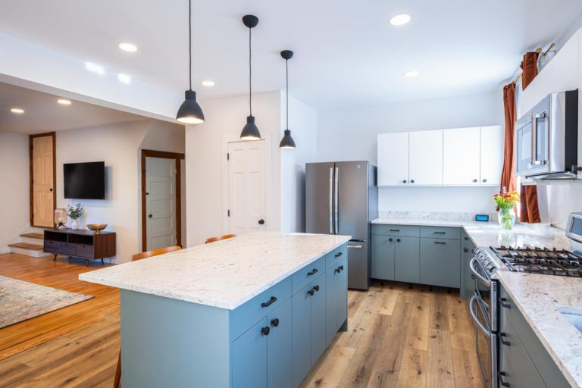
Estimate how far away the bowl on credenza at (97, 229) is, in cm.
584.8
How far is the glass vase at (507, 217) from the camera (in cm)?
340.6
